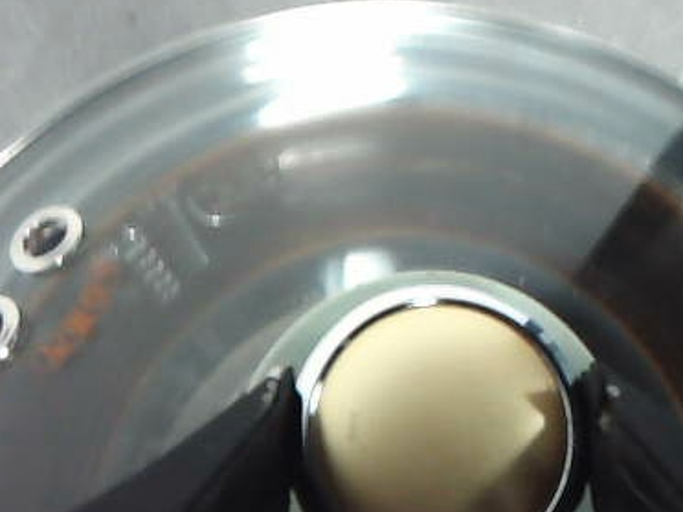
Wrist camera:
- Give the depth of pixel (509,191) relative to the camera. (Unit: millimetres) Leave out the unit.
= 217
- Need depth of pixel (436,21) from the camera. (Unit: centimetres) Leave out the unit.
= 21.9
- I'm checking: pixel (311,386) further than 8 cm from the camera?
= Yes
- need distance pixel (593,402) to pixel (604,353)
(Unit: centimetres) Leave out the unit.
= 11.0
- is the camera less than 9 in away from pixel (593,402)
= Yes
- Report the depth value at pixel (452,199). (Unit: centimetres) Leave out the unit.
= 22.1
